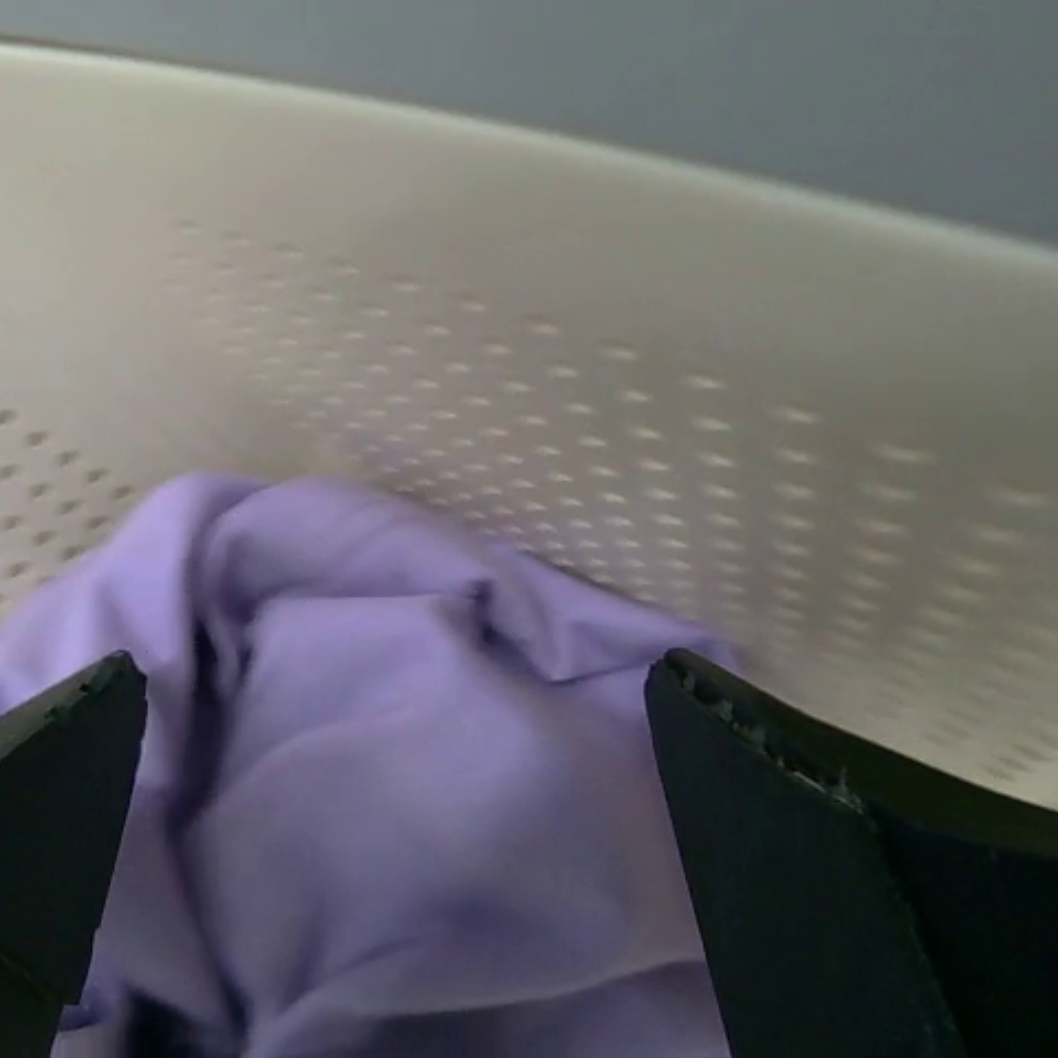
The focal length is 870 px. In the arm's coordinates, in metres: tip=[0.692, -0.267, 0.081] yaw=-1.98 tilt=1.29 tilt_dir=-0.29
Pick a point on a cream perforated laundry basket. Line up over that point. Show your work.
Cream perforated laundry basket: at (9, 285)
Spot straight below the gripper: (433, 695)
Offset right in the picture ≈ -0.055 m
Offset up in the picture ≈ 0.066 m
Picture right, in the arm's axes = (cos(yaw), sin(yaw)) = (cos(-1.98), sin(-1.98)) = (-0.398, -0.917)
Picture up, in the arm's axes = (-sin(yaw), cos(yaw)) = (0.917, -0.398)
Move = offset right × picture right + offset up × picture up = -0.055 × (-0.398, -0.917) + 0.066 × (0.917, -0.398) = (0.082, 0.024) m
Goal = tip + move = (0.692, -0.267) + (0.082, 0.024) = (0.774, -0.243) m
Distance to move = √(0.082² + 0.024²) = 0.085 m
Already lined up (within 0.02 m)? 0.085 ≥ 0.02, so no
